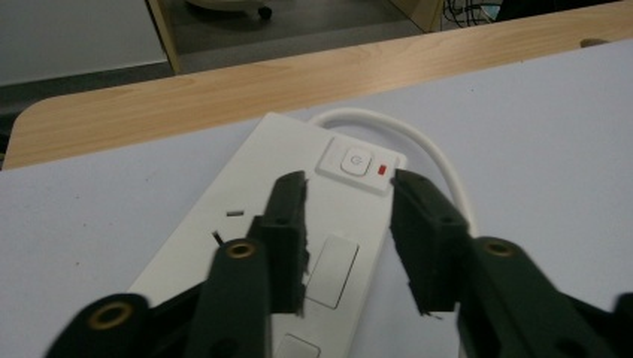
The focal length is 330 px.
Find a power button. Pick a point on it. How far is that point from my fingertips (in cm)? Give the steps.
Where the fingertips would meet: at (344, 200), depth ≈ 11.4 cm
Power button: at (357, 160), depth ≈ 16.8 cm
Forward = object depth - fingertip depth = 16.8 - 11.4 = 5.4 cm
Right of the fingertips ≈ 1.1 cm
Down from the fingertips ≈ -1.7 cm
Total distance = √(forward² + right² + down²) = √(5.4² + 1.1² + (-1.7)²) = 5.8 cm
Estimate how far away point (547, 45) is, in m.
0.351
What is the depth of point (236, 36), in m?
1.483
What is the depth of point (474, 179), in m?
0.201
